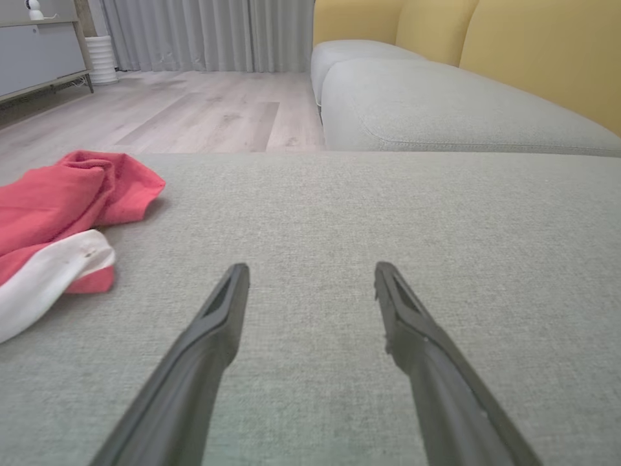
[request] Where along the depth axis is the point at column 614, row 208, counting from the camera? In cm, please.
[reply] ~26.6 centimeters.
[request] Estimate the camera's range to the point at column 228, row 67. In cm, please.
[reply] ~332.5 centimeters.
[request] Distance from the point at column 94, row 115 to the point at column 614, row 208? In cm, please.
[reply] ~236.2 centimeters.
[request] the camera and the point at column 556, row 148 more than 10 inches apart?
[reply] Yes.
